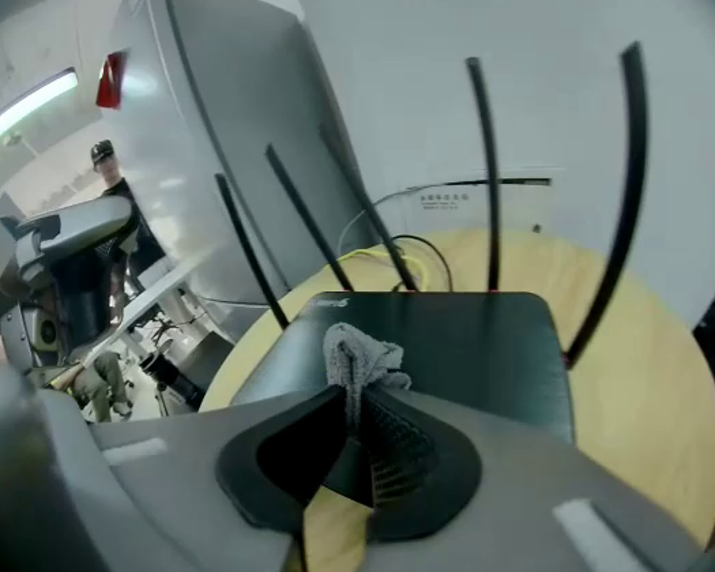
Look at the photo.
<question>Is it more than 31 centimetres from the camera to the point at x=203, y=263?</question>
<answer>Yes.</answer>
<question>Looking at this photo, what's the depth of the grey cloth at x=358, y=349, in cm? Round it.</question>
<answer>10 centimetres.</answer>
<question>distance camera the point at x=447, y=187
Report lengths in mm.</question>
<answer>344 millimetres.</answer>
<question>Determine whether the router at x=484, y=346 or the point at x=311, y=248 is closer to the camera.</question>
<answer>The router at x=484, y=346.</answer>
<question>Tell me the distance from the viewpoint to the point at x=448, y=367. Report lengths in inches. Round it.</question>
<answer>5 inches.</answer>
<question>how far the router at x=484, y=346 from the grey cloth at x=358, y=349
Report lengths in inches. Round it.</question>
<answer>3 inches.</answer>
